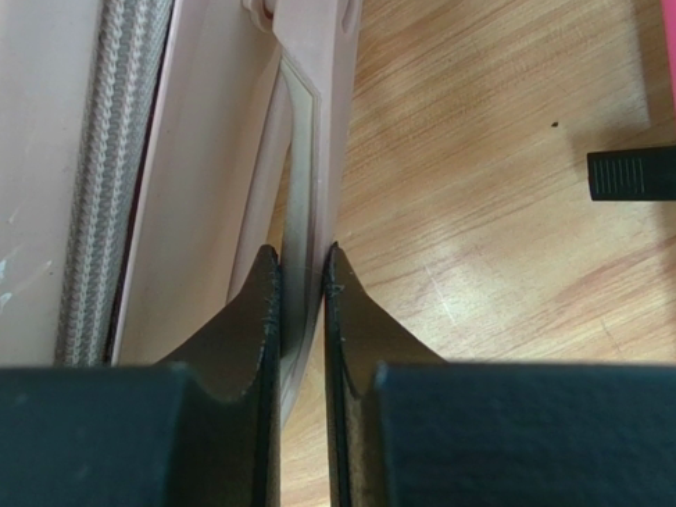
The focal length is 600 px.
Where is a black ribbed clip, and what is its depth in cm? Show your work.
Position in the image: (647, 174)
Edge pixels: (649, 148), (654, 199)
Size in the image = √((654 - 649)² + (199 - 148)²) = 51 px
Physical size ≈ 1.2 cm
Distance from the camera = focal length · physical size / size in the image = 600 · 1.2 / 51 = 14.1 cm
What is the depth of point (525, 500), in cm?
3.0
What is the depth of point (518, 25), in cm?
17.7
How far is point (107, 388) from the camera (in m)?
0.034
